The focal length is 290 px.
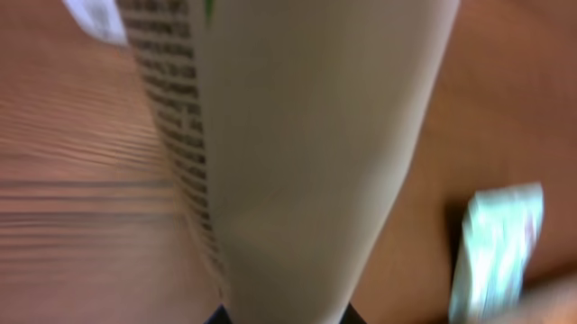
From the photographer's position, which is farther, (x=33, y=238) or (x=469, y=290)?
(x=469, y=290)

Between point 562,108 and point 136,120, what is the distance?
1.436 ft

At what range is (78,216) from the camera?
0.21 metres

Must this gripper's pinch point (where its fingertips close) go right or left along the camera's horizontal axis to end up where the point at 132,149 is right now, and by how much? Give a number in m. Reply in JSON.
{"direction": "left", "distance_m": 0.115}

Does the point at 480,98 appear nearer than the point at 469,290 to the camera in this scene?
No

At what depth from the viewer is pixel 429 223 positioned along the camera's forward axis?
0.28 m

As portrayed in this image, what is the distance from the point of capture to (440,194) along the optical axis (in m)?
0.28

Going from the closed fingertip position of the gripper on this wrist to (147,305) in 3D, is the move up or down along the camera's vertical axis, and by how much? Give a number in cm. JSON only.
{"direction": "down", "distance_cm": 7.4}

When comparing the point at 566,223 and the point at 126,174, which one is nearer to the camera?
the point at 126,174

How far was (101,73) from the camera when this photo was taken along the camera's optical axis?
214 millimetres

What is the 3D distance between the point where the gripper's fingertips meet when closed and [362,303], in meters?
0.20

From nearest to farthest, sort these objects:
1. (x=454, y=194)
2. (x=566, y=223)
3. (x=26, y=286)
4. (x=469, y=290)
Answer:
(x=26, y=286) → (x=469, y=290) → (x=454, y=194) → (x=566, y=223)

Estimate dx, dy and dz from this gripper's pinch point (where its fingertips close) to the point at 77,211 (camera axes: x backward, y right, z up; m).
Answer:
(-0.113, -0.150, -0.001)

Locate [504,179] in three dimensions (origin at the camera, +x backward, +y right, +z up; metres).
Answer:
(-0.303, 0.229, -0.020)

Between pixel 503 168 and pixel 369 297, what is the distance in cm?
19.6

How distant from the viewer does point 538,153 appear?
0.32m

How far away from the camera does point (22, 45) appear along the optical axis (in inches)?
7.98

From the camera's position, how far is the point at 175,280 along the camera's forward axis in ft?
0.73

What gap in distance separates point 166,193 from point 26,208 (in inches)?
3.60

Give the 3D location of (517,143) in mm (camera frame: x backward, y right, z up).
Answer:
(-309, 248, 18)

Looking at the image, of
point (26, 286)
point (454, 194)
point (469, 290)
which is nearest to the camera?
point (26, 286)

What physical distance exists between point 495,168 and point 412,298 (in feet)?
0.52

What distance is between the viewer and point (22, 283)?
199 mm

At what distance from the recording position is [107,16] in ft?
0.62

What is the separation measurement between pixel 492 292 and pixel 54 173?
37.1 centimetres

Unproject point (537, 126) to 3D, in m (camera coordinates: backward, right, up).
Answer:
(-0.317, 0.276, 0.038)

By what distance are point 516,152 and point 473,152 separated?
2.20 inches
